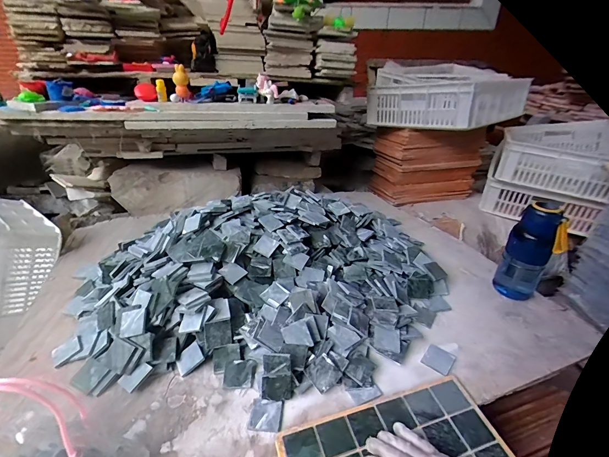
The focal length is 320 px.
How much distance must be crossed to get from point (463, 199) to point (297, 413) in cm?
119.0

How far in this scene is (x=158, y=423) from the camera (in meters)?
0.503

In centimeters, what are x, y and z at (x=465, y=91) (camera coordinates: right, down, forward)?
(52.4, -44.7, 104.2)

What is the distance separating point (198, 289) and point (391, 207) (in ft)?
3.031

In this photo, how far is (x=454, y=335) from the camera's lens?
0.653 meters

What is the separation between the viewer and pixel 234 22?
909 millimetres

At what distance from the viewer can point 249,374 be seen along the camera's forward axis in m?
0.570

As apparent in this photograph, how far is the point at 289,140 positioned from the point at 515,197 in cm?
85.8

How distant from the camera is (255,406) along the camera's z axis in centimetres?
51.8

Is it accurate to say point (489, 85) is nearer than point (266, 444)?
No

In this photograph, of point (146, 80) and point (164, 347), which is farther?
point (146, 80)

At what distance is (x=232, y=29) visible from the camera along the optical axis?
918mm

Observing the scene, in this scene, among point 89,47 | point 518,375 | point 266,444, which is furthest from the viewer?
point 89,47

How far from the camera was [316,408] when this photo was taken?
0.523 meters

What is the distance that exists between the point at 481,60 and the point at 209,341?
253.0 centimetres

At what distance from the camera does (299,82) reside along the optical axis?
1142 mm

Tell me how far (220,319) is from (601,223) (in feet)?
3.507

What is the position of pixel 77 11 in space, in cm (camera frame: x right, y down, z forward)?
(-60.3, -57.5, 84.8)

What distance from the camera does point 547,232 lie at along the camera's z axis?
64.8 centimetres

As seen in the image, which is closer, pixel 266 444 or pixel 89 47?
pixel 266 444

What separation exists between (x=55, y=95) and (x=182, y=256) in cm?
58.9

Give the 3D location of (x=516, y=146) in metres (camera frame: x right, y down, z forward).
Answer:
(0.716, -0.278, 1.080)

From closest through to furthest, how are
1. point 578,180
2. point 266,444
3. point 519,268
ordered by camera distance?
point 266,444, point 519,268, point 578,180
